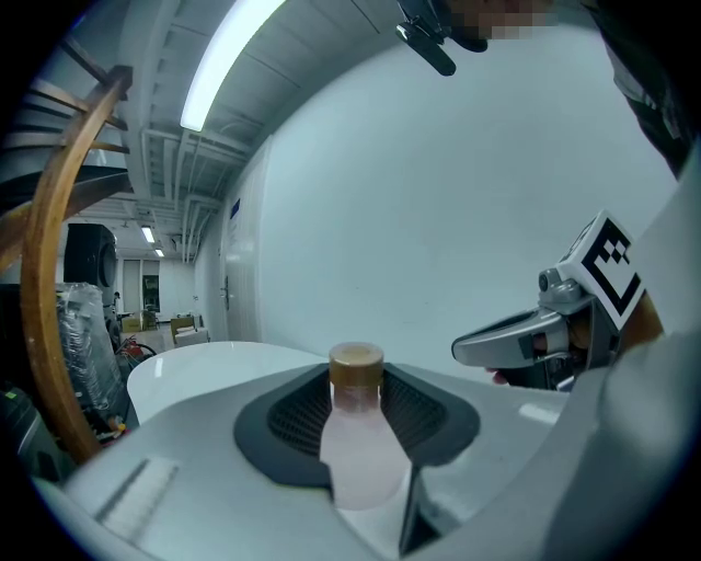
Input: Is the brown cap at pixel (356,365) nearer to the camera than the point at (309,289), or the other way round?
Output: the brown cap at pixel (356,365)
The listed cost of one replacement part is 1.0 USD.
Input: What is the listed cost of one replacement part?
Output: 1.0 USD
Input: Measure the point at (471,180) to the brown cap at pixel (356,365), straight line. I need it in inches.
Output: 16.8 inches
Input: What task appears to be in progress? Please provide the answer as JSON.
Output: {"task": "holding a small capped bottle in the gripper"}
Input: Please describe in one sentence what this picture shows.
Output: A wide-angle view shows a gripper with dark, textured pads in a white-walled indoor space, with a person holding another gripper device bearing a black-and-white marker on the right.
